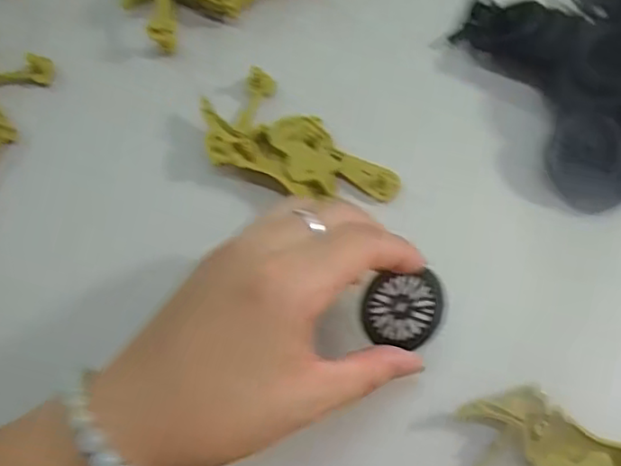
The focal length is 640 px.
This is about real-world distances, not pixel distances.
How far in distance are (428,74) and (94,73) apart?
174mm

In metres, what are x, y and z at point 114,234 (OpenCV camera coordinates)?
(-0.093, 0.002, 0.330)

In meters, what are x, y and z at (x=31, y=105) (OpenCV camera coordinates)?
(-0.137, -0.062, 0.355)

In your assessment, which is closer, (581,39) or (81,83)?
(581,39)

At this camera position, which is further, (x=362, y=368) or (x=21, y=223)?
(x=21, y=223)

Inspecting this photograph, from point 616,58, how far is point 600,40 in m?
0.012

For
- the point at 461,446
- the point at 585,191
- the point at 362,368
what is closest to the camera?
the point at 362,368

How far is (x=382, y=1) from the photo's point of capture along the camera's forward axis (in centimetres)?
35.2

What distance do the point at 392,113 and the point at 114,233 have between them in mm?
148

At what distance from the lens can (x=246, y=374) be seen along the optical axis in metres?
0.203

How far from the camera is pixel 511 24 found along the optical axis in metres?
0.323

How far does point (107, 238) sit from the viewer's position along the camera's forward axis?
1.080 feet

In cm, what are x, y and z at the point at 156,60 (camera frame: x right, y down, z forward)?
(-7.8, -8.9, 36.2)

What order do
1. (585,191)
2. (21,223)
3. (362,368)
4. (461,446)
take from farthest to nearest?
(21,223)
(585,191)
(461,446)
(362,368)

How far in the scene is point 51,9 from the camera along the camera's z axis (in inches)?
14.97

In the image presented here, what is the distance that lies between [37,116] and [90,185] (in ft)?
0.159

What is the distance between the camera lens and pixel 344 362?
0.227m

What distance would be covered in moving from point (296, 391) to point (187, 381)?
0.035m

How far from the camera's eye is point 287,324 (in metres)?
0.205

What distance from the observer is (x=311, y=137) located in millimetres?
315

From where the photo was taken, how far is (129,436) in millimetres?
204

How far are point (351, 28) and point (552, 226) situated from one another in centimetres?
15.0
